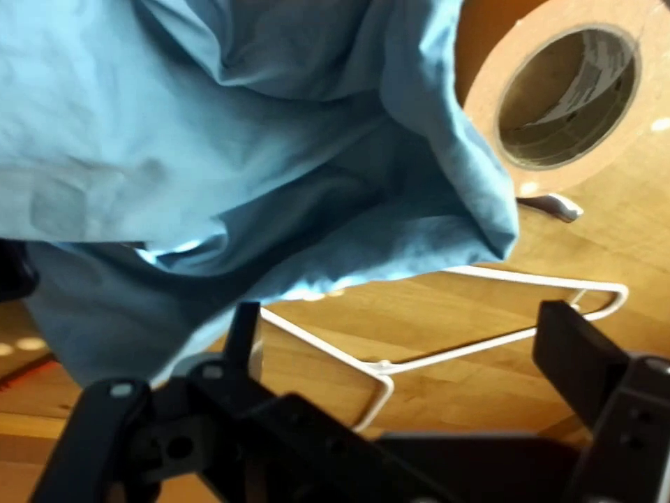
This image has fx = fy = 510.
Out of the spot at pixel x=91, y=457 and the spot at pixel x=58, y=213, closest to the camera is the spot at pixel x=91, y=457.
Of the spot at pixel x=481, y=420 and the spot at pixel x=528, y=170, the one with the larger depth is the spot at pixel x=481, y=420.
Measured point to point, the spot at pixel x=91, y=457 and the spot at pixel x=58, y=213 are 0.172 m apart.
